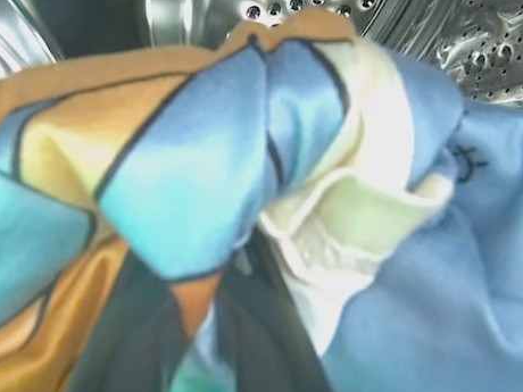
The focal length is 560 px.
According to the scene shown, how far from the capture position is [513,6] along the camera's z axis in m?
0.31

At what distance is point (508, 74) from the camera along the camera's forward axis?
12.15 inches

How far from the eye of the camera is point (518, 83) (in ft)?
0.99

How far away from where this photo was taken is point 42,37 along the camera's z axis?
307 mm

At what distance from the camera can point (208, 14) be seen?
33.0 centimetres
